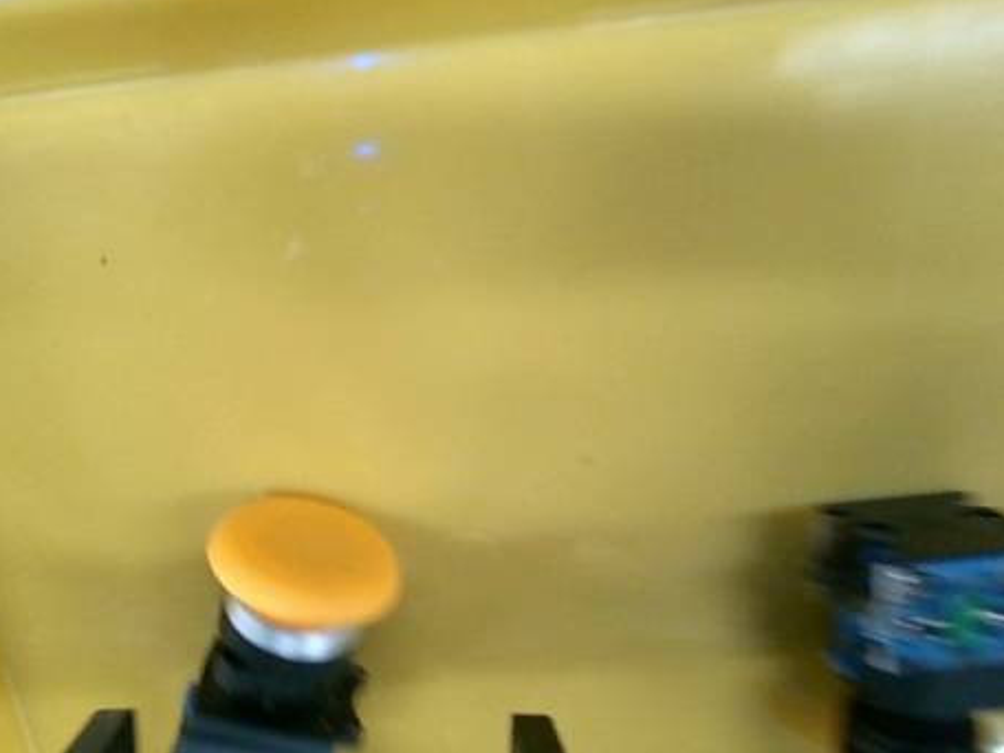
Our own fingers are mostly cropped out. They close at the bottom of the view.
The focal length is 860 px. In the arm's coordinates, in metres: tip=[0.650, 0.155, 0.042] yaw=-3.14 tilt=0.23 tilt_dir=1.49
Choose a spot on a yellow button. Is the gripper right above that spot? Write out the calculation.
Yellow button: pixel (309, 566)
Spot straight below the gripper: (336, 692)
Gap right in the image ≈ -0.005 m
Gap up in the image ≈ 0.028 m
Image right, in the arm's axes = (cos(yaw), sin(yaw)) = (cos(-3.14), sin(-3.14)) = (-1.000, -0.002)
Image up, in the arm's axes = (-sin(yaw), cos(yaw)) = (0.002, -1.000)
Move = gap right × image right + gap up × image up = -0.005 × (-1.000, -0.002) + 0.028 × (0.002, -1.000) = (0.005, -0.028) m
Target = tip + move = (0.650, 0.155) + (0.005, -0.028) = (0.655, 0.127) m
Distance to move = √(0.005² + (-0.028)²) = 0.028 m
Lined up (within 0.02 m)? 0.028 ≥ 0.02, so no
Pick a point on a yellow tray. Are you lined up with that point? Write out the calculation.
Yellow tray: pixel (580, 243)
Spot straight below the gripper: (336, 692)
Gap right in the image ≈ 0.049 m
Gap up in the image ≈ 0.091 m
Image right, in the arm's axes = (cos(yaw), sin(yaw)) = (cos(-3.14), sin(-3.14)) = (-1.000, -0.002)
Image up, in the arm's axes = (-sin(yaw), cos(yaw)) = (0.002, -1.000)
Move = gap right × image right + gap up × image up = 0.049 × (-1.000, -0.002) + 0.091 × (0.002, -1.000) = (-0.049, -0.091) m
Target = tip + move = (0.650, 0.155) + (-0.049, -0.091) = (0.601, 0.064) m
Distance to move = √((-0.049)² + (-0.091)²) = 0.103 m
Lined up (within 0.02 m)? 0.103 ≥ 0.02, so no
